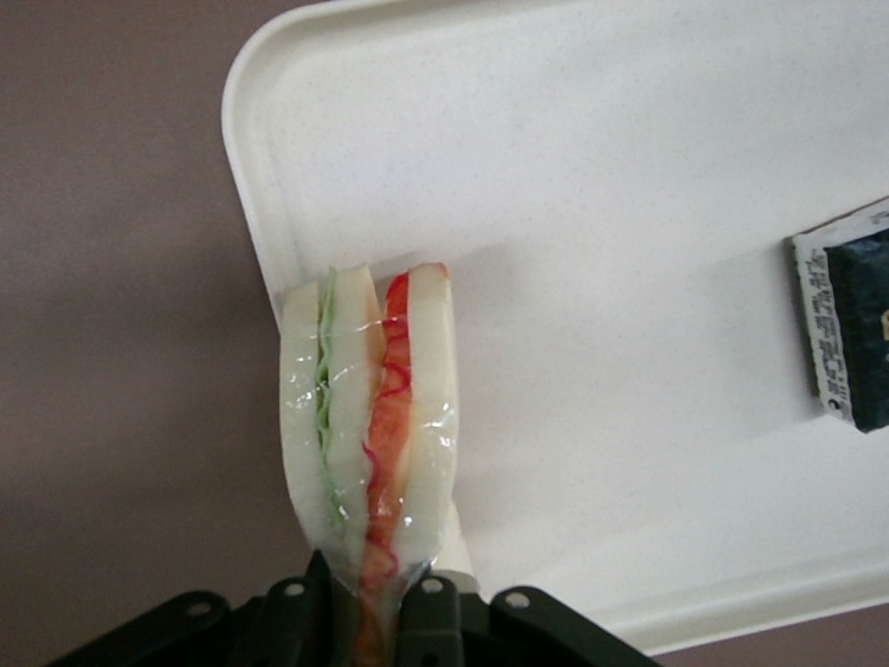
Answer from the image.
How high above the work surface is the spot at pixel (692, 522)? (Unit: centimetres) 0.0cm
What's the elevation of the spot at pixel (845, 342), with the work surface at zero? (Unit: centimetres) 2.4cm
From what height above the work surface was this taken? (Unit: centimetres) 19.4cm
